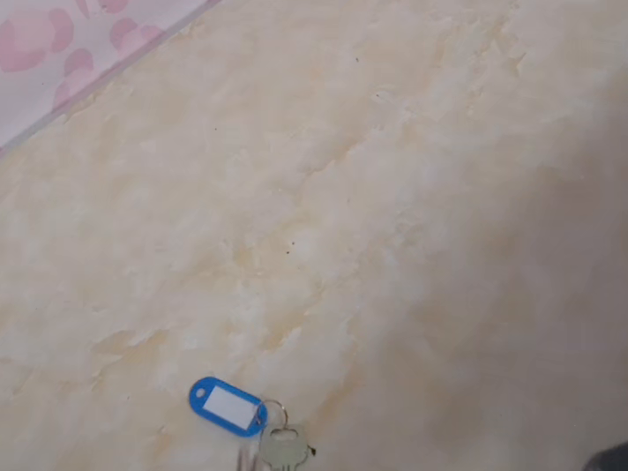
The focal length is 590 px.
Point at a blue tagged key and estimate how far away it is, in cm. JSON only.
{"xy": [221, 400], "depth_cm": 33.7}
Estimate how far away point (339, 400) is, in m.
0.326
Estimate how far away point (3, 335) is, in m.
0.402
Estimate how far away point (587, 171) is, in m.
0.379
